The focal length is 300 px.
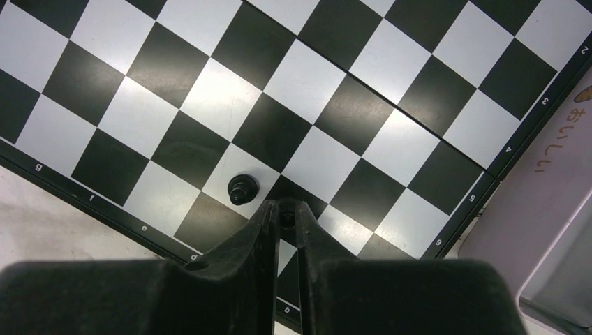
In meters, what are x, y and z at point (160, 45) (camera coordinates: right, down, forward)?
(-0.069, -0.063, 0.152)

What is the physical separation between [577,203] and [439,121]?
0.237 feet

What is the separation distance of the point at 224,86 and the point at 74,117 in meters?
0.08

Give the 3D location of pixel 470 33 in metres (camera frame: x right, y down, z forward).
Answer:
(0.090, -0.070, 0.156)

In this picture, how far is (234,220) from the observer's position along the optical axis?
0.17 m

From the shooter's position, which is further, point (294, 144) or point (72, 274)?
point (294, 144)

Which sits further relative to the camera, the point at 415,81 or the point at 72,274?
the point at 415,81

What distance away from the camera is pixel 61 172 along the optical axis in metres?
0.16

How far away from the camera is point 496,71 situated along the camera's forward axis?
0.525 ft

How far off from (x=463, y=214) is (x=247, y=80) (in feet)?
0.47

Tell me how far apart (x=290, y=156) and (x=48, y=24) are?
137mm

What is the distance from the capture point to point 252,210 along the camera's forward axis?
0.553 ft

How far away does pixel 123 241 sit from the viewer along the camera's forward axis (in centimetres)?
18.7

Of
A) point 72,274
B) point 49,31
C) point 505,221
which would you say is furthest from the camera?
point 505,221

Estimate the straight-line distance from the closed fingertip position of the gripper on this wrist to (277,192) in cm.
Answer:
2.0

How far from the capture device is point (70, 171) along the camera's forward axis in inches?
6.35

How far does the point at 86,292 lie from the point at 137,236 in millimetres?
155

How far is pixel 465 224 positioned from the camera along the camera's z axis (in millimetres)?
175

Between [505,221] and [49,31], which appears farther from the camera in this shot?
[505,221]

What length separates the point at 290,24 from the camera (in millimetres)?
152

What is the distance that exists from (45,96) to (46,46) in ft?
0.08

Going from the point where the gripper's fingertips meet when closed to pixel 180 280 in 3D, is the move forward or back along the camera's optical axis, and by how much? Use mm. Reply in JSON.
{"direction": "back", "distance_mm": 110}

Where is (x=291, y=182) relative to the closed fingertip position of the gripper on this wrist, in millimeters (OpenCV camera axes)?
(2, -12, 17)

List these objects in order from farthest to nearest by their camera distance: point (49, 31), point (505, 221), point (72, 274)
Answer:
point (505, 221)
point (49, 31)
point (72, 274)

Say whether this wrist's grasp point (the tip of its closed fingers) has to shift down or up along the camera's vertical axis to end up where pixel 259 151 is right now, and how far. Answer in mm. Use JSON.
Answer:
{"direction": "up", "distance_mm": 28}

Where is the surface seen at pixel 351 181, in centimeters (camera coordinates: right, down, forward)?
(3.0, 0.7, 16.8)

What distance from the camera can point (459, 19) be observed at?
6.09 inches
